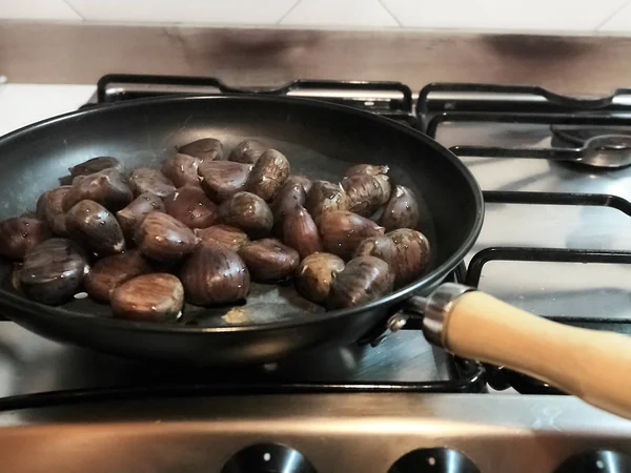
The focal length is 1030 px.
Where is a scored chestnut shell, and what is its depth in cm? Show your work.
Pixel: (148, 299)
Edge pixels: (110, 302), (183, 294)
Span in pixels = √((183 - 110)² + (302 - 294)²) = 73 px
True span ≈ 3.5 cm
Depth = focal length × true span / span in pixels = 1030 × 3.5 / 73 = 49.4 cm
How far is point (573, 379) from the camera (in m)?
0.412
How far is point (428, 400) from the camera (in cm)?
46.7
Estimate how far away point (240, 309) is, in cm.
52.8
